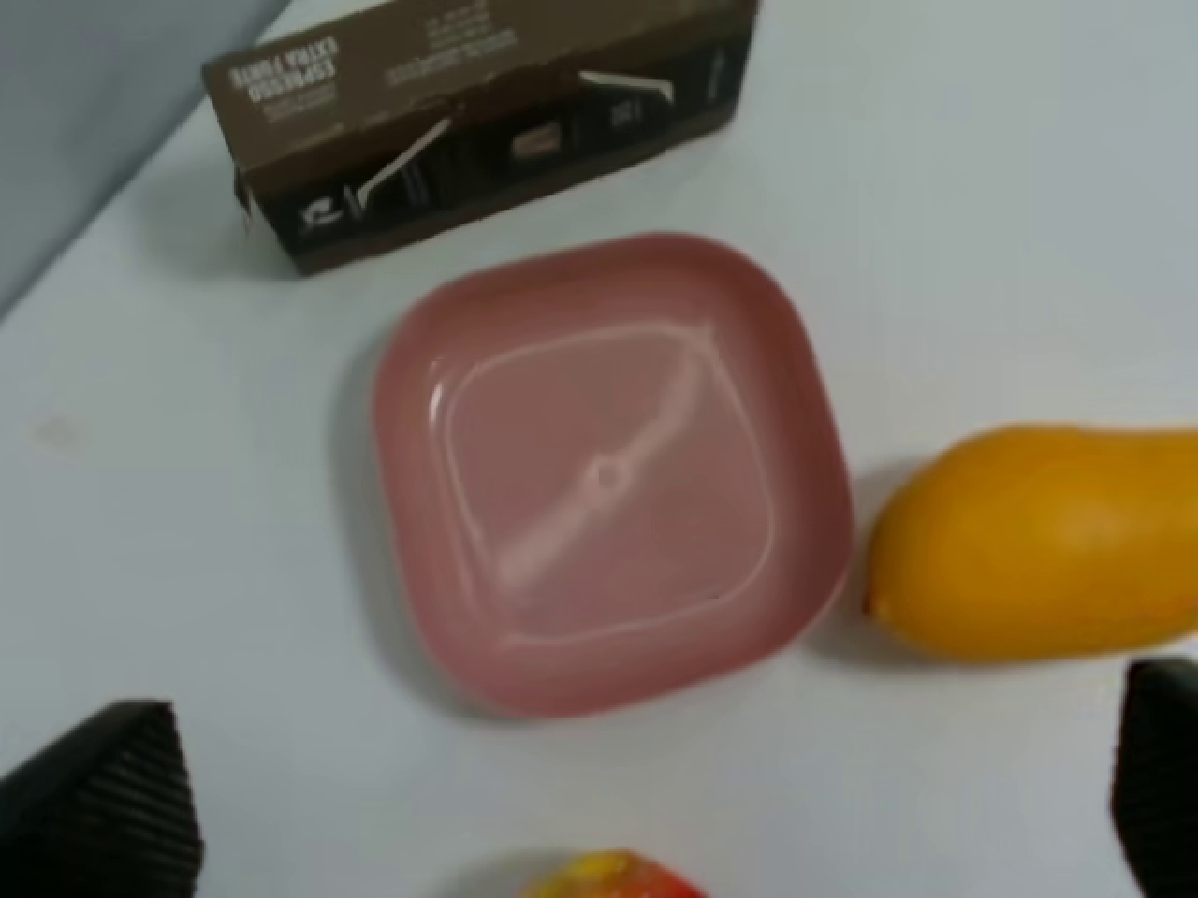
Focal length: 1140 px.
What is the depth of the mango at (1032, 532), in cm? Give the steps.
Physical size: about 5.8 cm
Opposite edges: (1032, 427), (1032, 657)
Apparent size = 657 - 427 = 230 px
Depth = focal length * physical size / apparent size = 1140 * 5.8 / 230 = 28.7 cm
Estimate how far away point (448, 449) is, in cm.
33.2
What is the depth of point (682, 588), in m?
0.322
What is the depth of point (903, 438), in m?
0.338
